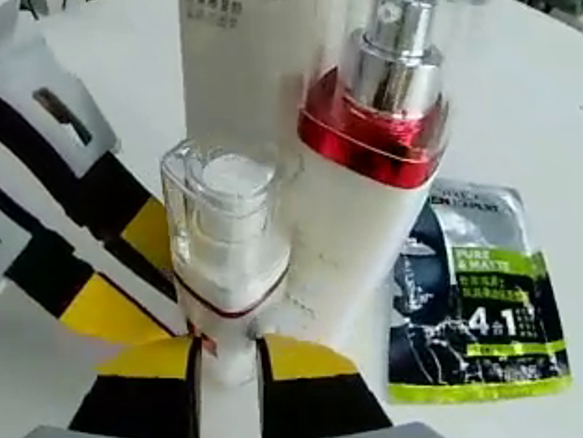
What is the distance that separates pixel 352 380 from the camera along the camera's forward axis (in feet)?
0.286

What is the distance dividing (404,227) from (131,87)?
0.301 m

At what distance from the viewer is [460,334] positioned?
19.4 cm

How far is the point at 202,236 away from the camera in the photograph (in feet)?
0.302

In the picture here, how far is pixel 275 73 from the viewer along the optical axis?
103mm

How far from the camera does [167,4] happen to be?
0.476 meters

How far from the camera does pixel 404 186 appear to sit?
0.308 feet

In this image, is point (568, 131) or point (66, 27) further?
point (66, 27)

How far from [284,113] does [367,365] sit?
0.430 feet

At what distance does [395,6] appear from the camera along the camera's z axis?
0.239 ft

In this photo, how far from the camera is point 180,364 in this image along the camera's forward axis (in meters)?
0.091

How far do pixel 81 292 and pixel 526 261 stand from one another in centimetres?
25.2

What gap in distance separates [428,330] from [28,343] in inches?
8.03

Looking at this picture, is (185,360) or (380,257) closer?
(185,360)

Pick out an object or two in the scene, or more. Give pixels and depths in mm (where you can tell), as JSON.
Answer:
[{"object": "small clear-capped bottle", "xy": [223, 238]}, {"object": "red-collared pump bottle", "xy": [365, 178], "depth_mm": 96}, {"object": "green sachet", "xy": [475, 317], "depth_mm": 201}]

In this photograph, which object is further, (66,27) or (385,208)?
(66,27)

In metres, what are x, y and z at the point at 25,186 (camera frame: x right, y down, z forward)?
(-0.095, -0.009, 0.120)

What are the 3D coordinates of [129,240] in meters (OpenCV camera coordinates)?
(-0.056, 0.009, 0.131)
